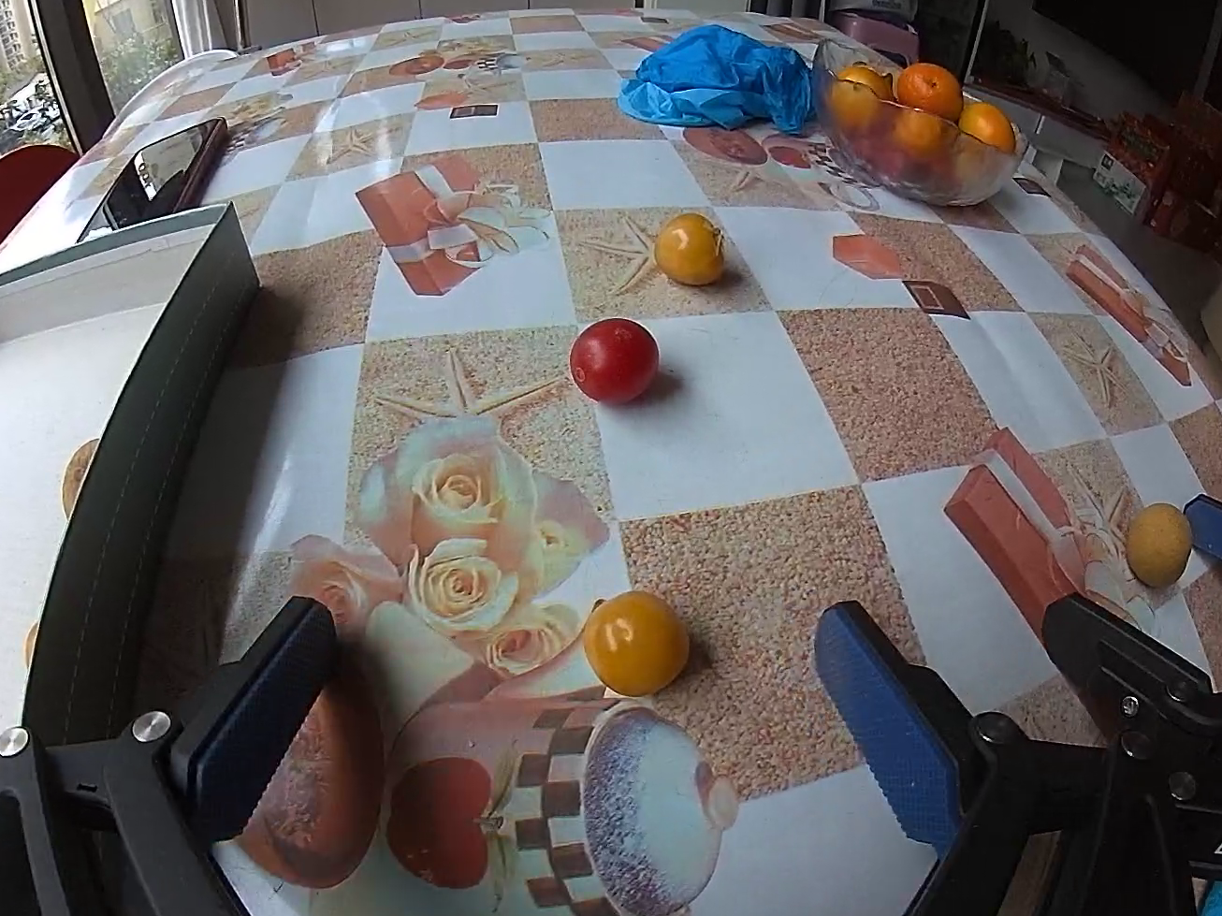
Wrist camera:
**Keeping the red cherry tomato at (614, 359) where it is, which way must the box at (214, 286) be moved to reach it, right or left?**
right

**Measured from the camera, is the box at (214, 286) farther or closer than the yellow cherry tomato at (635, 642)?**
farther

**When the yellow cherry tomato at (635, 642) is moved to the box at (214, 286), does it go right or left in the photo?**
left

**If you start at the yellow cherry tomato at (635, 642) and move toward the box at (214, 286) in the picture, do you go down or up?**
up

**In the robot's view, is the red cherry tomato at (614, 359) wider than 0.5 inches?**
yes

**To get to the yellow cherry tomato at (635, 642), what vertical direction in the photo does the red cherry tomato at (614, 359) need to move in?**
down

